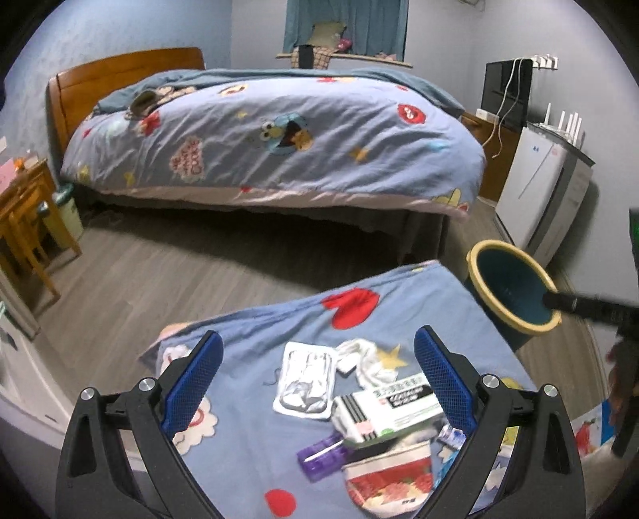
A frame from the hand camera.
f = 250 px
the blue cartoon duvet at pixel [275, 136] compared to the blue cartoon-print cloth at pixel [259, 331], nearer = blue cartoon-print cloth
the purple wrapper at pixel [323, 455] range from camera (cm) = 19.5
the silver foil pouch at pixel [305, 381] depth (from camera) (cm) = 27.2
